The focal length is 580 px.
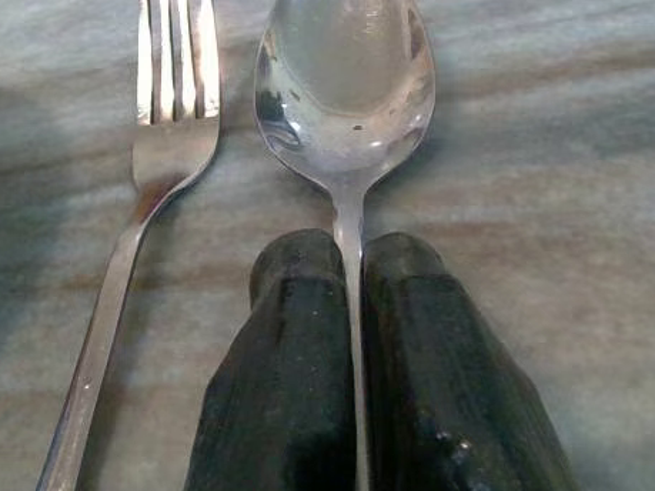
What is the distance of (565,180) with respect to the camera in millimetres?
110

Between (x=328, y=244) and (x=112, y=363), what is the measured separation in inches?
1.72

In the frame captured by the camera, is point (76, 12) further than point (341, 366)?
Yes

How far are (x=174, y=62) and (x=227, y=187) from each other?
48 millimetres

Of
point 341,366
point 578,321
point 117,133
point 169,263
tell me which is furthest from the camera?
point 117,133

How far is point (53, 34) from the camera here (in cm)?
18.3

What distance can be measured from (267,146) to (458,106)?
42mm

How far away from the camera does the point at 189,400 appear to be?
3.74 inches

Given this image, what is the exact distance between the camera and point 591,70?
0.412 ft

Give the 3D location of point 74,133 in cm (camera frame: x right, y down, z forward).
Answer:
(-6.5, -2.9, 14.6)

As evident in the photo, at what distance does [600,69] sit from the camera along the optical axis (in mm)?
126

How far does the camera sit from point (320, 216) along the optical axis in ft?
0.403

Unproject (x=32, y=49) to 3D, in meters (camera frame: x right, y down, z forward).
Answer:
(-0.095, -0.063, 0.179)

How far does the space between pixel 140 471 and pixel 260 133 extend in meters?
0.074

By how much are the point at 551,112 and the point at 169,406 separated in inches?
3.68

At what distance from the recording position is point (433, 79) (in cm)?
12.8

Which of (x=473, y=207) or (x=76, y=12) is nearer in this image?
(x=473, y=207)

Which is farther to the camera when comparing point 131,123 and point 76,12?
point 76,12

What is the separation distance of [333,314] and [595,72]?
0.292ft

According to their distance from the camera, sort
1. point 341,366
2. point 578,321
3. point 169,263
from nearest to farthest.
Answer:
1. point 341,366
2. point 578,321
3. point 169,263

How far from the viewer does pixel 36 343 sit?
0.107 m

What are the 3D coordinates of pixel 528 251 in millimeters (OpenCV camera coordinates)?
(35, 1, 102)

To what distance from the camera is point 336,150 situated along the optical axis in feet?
0.405
